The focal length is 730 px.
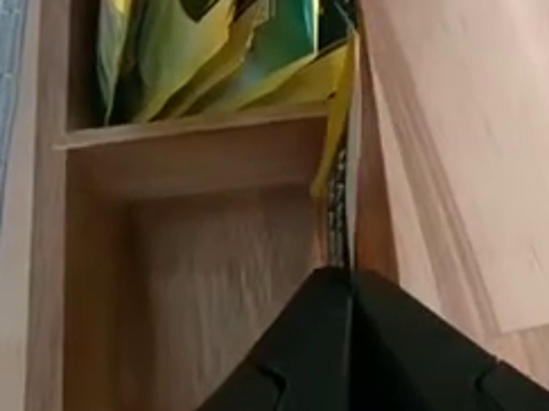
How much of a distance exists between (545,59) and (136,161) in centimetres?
12.1

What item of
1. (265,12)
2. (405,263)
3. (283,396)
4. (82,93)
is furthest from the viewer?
(405,263)

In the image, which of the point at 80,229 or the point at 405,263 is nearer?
the point at 80,229

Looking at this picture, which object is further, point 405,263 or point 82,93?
point 405,263

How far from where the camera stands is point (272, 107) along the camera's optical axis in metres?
0.160

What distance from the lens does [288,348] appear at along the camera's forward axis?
3.06 inches

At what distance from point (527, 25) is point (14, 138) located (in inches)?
6.22

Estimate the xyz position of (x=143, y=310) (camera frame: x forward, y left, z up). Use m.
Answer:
(0.192, 0.034, -0.027)

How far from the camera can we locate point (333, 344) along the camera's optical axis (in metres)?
0.079

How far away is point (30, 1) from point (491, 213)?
16.1cm

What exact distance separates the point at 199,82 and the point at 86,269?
0.051 meters

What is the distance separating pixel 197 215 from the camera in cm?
19.7

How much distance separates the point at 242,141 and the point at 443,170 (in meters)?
0.065

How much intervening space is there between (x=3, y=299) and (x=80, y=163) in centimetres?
6.0

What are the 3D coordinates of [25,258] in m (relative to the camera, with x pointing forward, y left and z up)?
(0.211, 0.071, -0.015)

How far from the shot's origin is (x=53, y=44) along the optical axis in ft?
0.585

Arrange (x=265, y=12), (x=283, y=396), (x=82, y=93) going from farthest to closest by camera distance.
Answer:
(x=82, y=93), (x=265, y=12), (x=283, y=396)

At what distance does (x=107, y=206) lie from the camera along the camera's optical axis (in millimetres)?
187

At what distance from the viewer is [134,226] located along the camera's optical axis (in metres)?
0.197

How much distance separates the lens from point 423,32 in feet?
0.712

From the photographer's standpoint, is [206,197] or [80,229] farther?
[206,197]

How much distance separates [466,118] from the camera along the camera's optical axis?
0.207 metres

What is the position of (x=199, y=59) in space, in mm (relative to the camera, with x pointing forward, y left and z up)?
(155, 16, 31)
